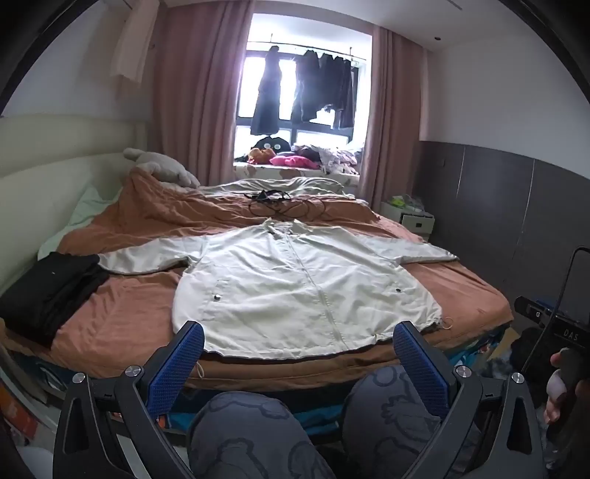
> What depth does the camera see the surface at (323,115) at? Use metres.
2.552 m
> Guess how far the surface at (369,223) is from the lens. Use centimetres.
125.4 cm
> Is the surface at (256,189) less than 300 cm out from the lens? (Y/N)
Y
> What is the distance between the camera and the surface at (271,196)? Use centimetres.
121.2 cm
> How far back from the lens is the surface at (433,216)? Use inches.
74.0 in
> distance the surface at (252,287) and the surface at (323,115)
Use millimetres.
2817 mm
